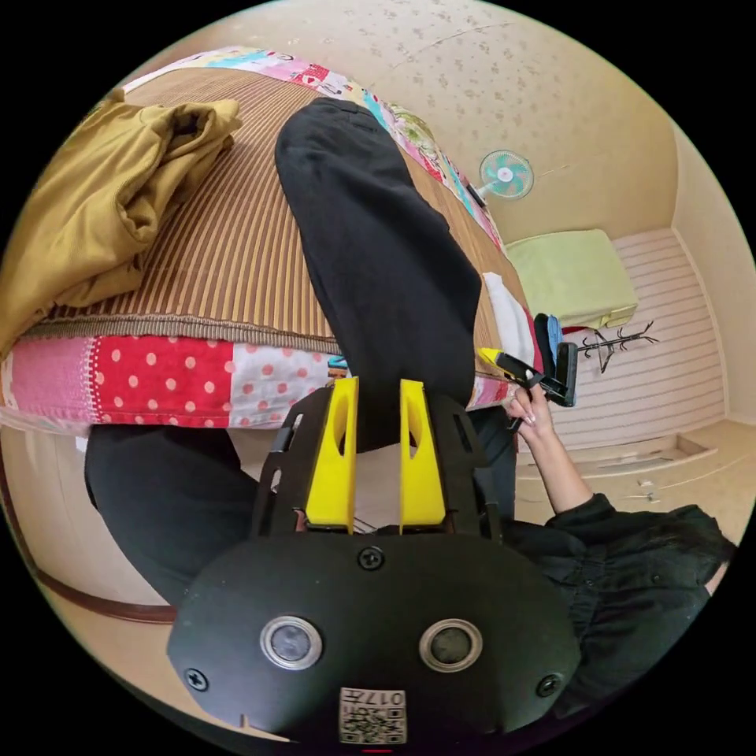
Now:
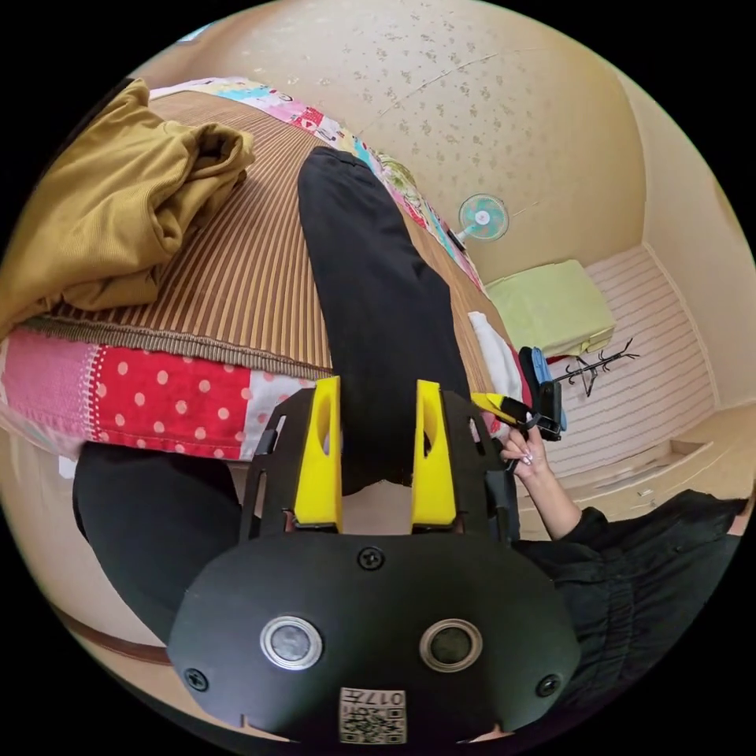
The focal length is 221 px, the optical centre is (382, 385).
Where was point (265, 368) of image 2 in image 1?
[247, 340]
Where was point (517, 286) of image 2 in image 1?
[540, 249]
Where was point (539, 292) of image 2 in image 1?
[562, 258]
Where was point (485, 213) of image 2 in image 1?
[508, 171]
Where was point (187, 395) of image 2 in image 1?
[175, 373]
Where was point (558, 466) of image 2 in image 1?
[566, 438]
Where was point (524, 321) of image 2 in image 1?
[543, 286]
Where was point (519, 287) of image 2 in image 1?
[541, 251]
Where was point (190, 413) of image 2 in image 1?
[180, 388]
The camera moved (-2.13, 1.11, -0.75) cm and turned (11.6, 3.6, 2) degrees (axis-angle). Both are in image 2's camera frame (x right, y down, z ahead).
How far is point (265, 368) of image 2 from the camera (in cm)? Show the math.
Same point in image 1: (247, 340)
Lens distortion: too large to triangulate
Estimated depth: about 13.9 cm
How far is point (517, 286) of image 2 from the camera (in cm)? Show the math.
Same point in image 1: (540, 249)
Lens distortion: too large to triangulate
Estimated depth: about 175.6 cm
